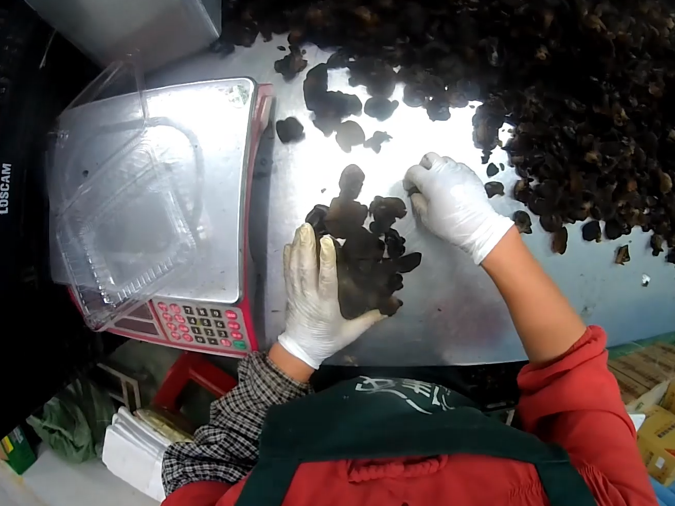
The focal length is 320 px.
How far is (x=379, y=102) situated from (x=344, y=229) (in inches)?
6.54

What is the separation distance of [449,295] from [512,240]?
138mm

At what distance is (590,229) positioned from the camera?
0.370 m

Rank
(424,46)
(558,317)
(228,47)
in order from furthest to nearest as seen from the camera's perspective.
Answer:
1. (228,47)
2. (424,46)
3. (558,317)

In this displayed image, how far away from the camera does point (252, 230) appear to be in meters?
0.383

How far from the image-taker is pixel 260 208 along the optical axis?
38.4cm

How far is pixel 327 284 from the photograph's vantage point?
1.063 feet

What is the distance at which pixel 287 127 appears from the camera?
1.154 ft

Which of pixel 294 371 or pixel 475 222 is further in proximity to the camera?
pixel 294 371

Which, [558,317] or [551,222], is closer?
[558,317]

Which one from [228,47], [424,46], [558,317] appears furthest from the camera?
[228,47]

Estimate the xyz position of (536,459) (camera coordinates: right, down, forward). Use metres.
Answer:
(0.134, 0.149, 0.154)

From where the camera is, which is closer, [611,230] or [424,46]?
[424,46]

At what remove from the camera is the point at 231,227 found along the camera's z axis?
28.0 centimetres

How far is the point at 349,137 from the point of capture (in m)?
0.369

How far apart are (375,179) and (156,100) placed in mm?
273

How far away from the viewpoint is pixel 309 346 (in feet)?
1.127

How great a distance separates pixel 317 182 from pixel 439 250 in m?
0.174

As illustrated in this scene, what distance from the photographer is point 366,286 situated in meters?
0.358

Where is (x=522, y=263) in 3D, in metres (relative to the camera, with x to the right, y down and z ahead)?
(0.176, 0.011, 0.264)

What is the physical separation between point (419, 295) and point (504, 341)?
169 millimetres

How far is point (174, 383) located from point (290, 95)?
1086 mm

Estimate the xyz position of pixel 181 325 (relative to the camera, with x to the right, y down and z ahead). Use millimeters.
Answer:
(-191, 87, 343)
